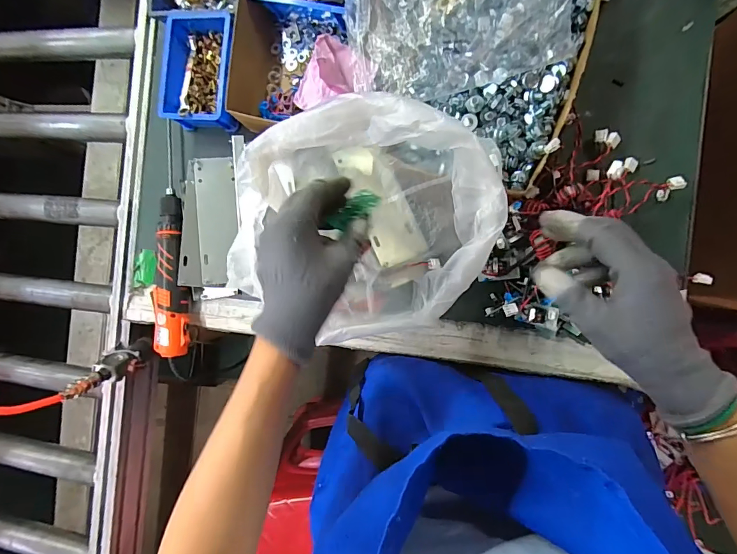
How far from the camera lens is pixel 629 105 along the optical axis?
19.29 inches

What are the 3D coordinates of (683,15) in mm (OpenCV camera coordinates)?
(373, -309, 474)

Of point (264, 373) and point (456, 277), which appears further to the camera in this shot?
point (456, 277)

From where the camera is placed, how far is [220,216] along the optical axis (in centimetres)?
59.2

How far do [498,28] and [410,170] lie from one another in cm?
18.4

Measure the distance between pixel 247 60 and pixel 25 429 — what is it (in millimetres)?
897

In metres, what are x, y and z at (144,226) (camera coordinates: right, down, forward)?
(-0.341, -0.076, 0.609)

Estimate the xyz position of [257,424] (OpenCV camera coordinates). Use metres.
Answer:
(-0.084, 0.111, 0.303)

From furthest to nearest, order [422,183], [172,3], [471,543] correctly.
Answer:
[172,3] → [422,183] → [471,543]

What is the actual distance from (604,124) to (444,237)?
0.783 feet

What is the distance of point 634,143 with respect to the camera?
48.8cm

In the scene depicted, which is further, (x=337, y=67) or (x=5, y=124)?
(x=5, y=124)

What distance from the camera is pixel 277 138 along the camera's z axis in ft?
1.270

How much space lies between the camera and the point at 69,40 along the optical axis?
72.5 cm

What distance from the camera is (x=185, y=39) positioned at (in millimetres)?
574

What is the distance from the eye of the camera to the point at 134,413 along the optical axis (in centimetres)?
67.8

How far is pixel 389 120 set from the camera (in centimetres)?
38.1

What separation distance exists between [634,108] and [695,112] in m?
0.064

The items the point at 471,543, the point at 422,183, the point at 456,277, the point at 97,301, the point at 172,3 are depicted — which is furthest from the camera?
the point at 97,301

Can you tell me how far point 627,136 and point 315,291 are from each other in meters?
0.438

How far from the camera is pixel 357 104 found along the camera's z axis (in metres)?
0.379

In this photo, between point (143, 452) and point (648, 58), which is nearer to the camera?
point (648, 58)

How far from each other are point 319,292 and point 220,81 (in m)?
0.407
